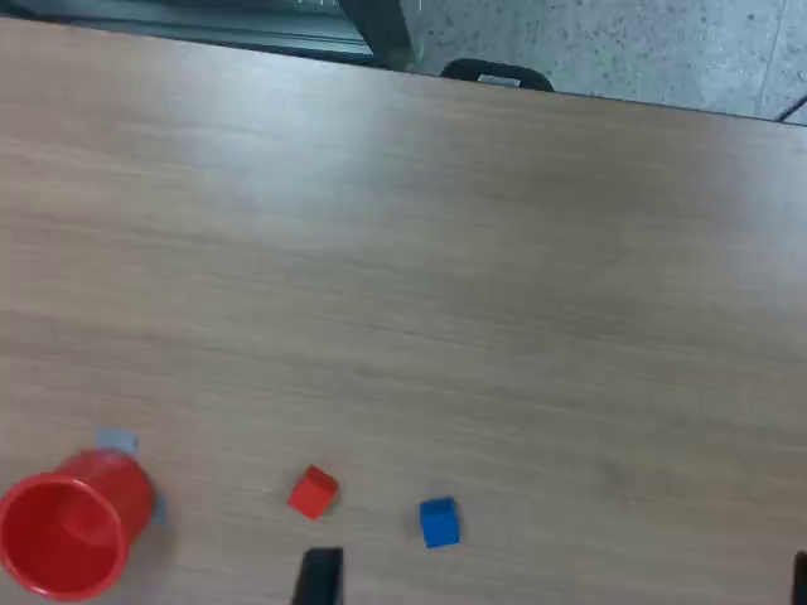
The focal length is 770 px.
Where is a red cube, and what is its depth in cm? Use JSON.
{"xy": [315, 490], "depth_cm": 56.6}
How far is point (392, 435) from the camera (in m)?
0.582
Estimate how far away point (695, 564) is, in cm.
58.7
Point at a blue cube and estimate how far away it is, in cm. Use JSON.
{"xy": [438, 513], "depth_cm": 56.7}
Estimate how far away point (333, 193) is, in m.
0.551
